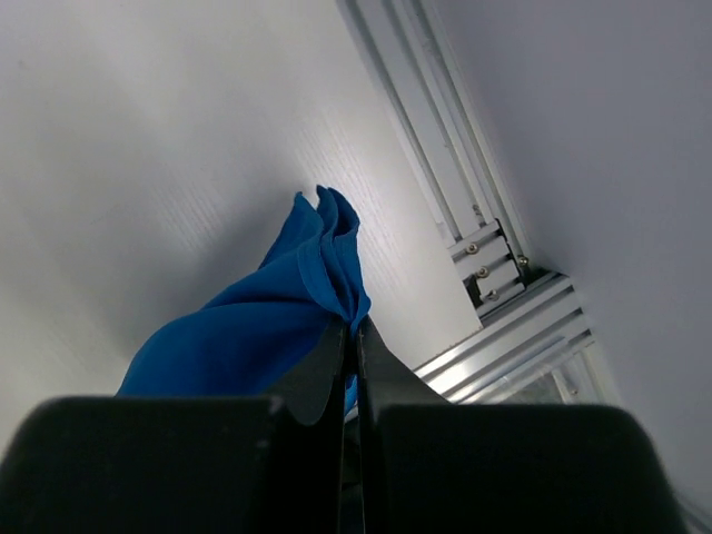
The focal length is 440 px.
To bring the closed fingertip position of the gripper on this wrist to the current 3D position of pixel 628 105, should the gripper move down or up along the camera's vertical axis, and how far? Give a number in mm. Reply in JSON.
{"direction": "up", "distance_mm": 124}

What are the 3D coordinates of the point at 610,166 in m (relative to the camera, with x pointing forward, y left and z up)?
(0.327, -0.191, 0.076)

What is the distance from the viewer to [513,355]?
476 millimetres

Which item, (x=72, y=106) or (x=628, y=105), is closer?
(x=628, y=105)

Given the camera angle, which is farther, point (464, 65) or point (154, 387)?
point (464, 65)

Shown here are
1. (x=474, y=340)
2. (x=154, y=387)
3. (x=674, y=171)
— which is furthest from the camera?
(x=474, y=340)

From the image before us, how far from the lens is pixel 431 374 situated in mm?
458

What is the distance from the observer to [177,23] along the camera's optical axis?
13.27 inches

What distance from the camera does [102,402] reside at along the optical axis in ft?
0.113

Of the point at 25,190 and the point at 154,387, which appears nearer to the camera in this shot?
the point at 154,387

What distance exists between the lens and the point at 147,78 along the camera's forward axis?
341 mm

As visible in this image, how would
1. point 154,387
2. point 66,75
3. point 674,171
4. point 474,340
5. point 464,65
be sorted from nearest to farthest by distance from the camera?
point 154,387
point 674,171
point 66,75
point 464,65
point 474,340

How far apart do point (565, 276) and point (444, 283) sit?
0.473 ft

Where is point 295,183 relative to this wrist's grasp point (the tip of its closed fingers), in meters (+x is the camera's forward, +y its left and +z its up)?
(0.235, 0.052, 0.091)

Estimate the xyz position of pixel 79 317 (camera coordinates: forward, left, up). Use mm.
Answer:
(368, 237, -44)

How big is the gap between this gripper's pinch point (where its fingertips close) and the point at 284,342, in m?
0.039

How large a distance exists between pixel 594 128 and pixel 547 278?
0.651 feet

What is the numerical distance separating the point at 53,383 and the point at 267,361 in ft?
1.013

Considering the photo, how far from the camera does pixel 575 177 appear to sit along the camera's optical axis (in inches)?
14.58

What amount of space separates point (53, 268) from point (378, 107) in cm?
30.6

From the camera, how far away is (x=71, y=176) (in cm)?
34.3

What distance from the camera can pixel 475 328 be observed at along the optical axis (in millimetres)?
459

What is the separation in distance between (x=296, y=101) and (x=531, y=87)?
196 millimetres

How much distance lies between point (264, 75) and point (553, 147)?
254 millimetres

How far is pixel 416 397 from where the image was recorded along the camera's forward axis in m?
0.080

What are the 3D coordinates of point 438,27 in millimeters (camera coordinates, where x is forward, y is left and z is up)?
(385, -72, 213)

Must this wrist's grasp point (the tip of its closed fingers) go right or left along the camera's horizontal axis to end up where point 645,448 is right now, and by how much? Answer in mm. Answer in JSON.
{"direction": "right", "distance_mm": 24}
